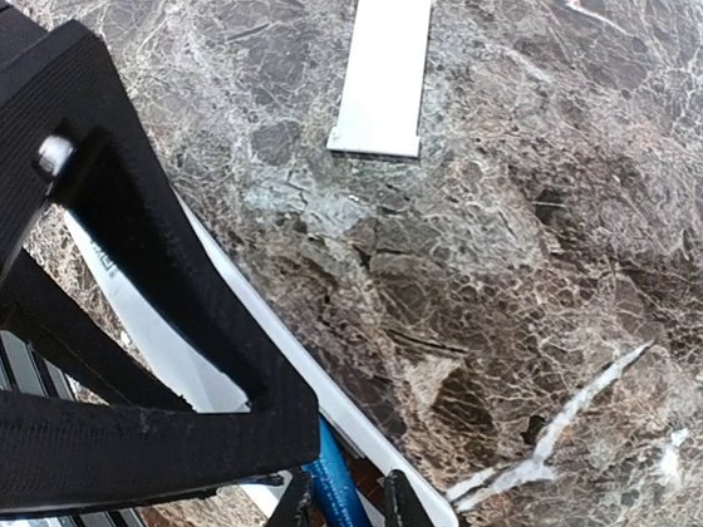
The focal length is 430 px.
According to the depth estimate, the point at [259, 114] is 13.4 centimeters from the camera.
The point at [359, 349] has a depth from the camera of 11.9 centimeters.
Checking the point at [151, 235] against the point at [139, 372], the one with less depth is the point at [151, 235].
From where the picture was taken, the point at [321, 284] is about 12.3 centimeters away.
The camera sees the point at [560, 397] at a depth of 10.3 centimeters.
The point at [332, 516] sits 9.1 centimeters from the camera.
